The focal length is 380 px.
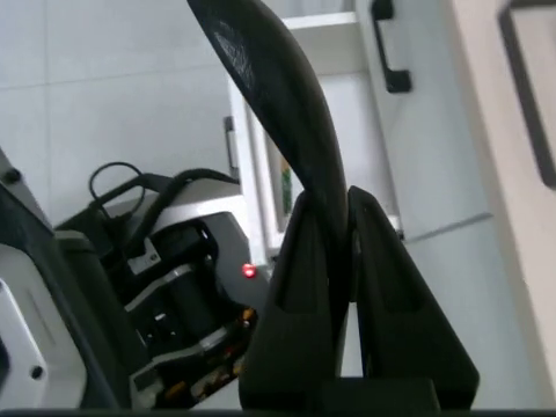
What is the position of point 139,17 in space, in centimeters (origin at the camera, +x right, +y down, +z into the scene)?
(-39.6, -55.1, 112.5)

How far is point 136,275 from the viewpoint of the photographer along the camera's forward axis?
780 mm

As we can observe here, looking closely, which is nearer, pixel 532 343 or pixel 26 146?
pixel 532 343

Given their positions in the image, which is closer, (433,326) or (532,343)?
(433,326)

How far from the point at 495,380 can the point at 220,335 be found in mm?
589

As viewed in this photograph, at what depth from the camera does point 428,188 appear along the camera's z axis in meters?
0.332

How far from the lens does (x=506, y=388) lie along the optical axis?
0.241 metres

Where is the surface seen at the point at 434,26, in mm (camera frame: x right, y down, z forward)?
(115, -133, 267)

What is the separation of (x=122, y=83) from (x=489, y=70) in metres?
1.067

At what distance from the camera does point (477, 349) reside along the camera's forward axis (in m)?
0.276

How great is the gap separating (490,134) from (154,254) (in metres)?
0.704

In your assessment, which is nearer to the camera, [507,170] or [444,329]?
[444,329]

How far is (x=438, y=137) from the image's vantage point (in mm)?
292

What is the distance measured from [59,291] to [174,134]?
82.6 centimetres

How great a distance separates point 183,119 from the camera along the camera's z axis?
41.40 inches

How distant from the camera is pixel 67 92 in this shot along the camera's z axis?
1.092 metres

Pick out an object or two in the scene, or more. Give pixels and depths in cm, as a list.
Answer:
- black spoon [273, 72]: 7.7 cm

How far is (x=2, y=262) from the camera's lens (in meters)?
0.259
